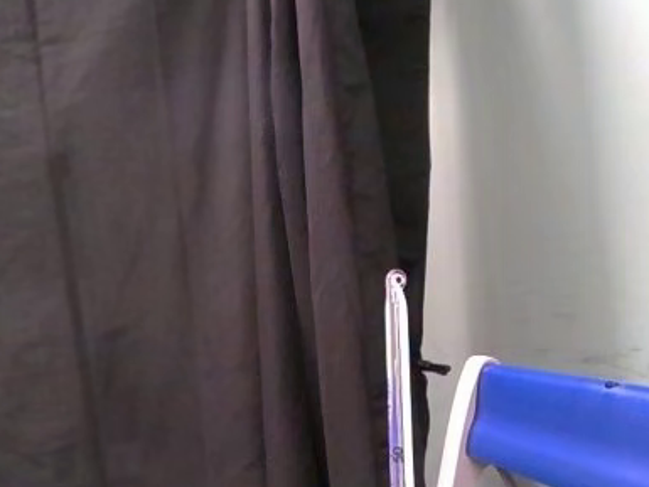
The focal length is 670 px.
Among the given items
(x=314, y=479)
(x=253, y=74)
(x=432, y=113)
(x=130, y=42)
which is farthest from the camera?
(x=432, y=113)

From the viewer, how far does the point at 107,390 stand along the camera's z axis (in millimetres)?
1090

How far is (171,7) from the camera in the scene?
116.1 centimetres

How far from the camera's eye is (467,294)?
1233mm

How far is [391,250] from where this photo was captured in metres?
0.915

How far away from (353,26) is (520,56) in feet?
0.953

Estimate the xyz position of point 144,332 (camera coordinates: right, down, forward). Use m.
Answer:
(-0.297, 0.149, 1.104)

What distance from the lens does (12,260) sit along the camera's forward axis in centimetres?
109.3

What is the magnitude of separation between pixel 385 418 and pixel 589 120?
496 millimetres

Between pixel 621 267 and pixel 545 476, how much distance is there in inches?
21.29

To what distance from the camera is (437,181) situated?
1314mm

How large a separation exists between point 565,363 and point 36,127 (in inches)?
36.08

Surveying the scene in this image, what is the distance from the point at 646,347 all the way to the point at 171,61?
2.833 ft

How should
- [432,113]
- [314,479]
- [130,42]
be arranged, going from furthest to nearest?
[432,113] > [130,42] > [314,479]

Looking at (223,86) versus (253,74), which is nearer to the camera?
(253,74)

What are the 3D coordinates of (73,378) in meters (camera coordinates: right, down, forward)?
(-0.409, 0.221, 1.087)

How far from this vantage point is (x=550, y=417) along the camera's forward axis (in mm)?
407

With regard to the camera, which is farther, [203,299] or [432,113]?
[432,113]

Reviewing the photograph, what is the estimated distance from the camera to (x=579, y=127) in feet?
3.056

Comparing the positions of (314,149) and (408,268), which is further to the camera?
(408,268)

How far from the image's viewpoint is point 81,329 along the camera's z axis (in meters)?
1.095

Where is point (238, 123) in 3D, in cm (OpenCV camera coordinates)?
(-13.8, -19.3, 111.1)

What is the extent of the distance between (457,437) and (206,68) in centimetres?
86.1
